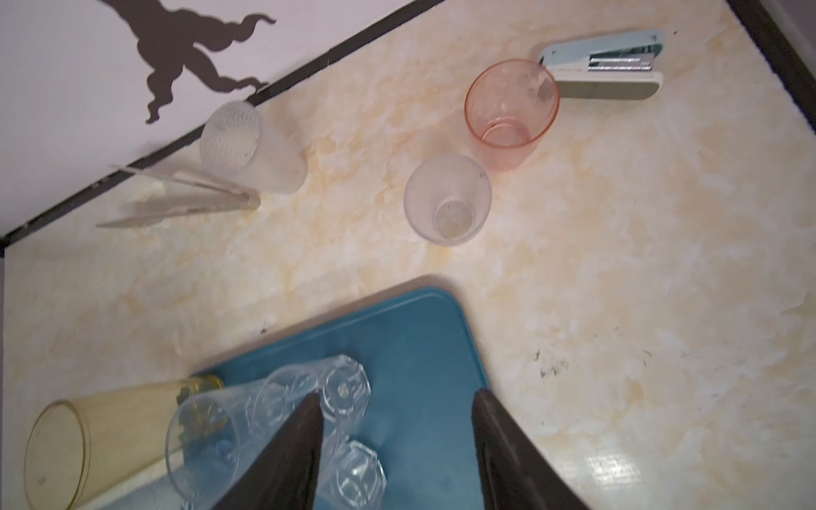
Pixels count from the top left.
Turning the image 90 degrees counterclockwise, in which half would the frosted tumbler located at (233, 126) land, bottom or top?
bottom
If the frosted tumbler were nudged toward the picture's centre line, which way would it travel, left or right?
right
